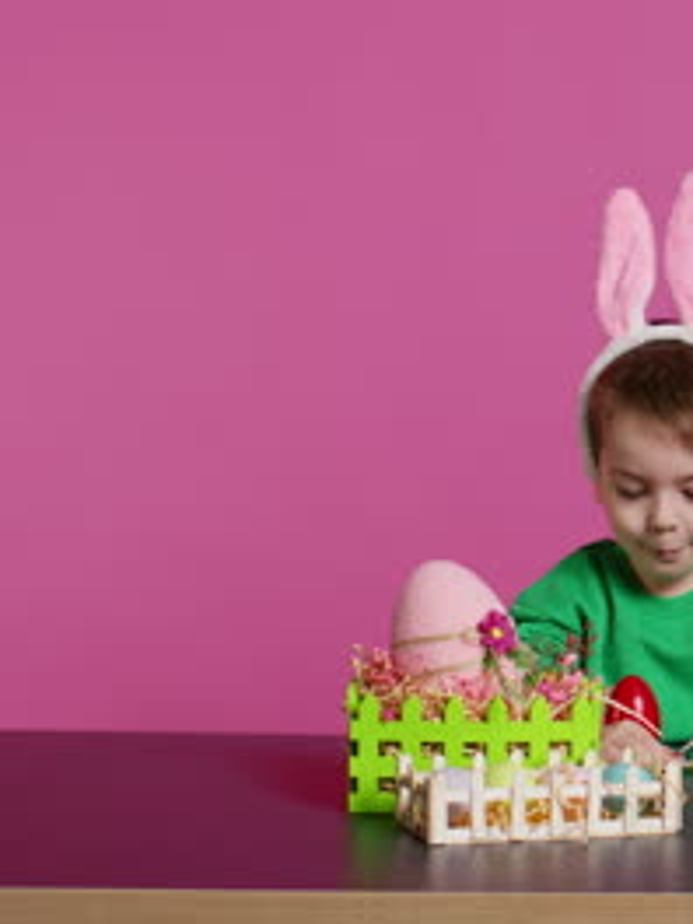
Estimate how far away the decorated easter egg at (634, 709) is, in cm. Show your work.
Edge pixels: (622, 677), (660, 738)
True span ≈ 7.3 cm
Apparent span = √((660 − 622)² + (738 − 677)²) = 72 px
Focal length ≈ 2220 px
Depth = focal length × true span ÷ apparent span = 2220 × 7.3 ÷ 72 = 225.1 cm
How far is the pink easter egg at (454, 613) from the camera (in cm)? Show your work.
Edge pixels: (446, 560), (446, 680)
True span ≈ 10.9 cm
Apparent span = 680 − 560 = 120 px
Depth = focal length × true span ÷ apparent span = 2220 × 10.9 ÷ 120 = 201.7 cm
